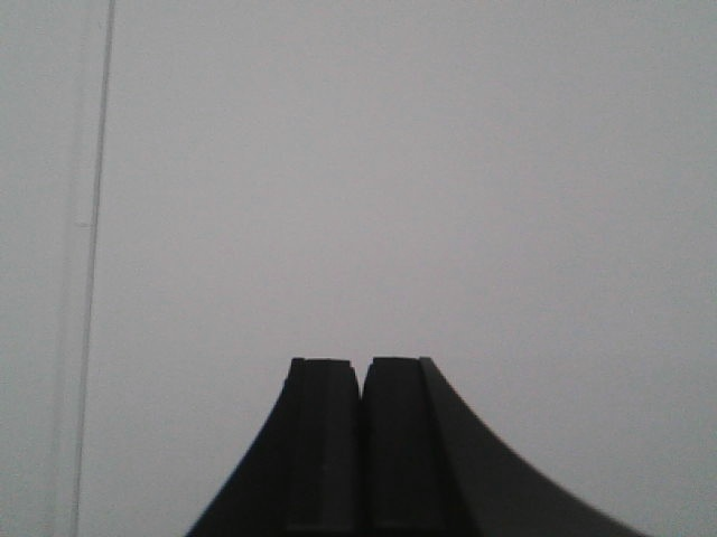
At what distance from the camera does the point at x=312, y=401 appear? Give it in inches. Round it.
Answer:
4 in from the camera.
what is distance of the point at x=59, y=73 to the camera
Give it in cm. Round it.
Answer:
Approximately 84 cm.
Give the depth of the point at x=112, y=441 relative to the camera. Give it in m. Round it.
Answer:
Somewhere near 0.78 m.
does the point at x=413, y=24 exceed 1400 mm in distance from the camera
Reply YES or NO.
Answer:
NO
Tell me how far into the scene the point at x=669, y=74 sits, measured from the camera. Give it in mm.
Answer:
The camera is 821 mm from the point at x=669, y=74.
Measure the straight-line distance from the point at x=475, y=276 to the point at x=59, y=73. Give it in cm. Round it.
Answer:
Around 69 cm, point to point.
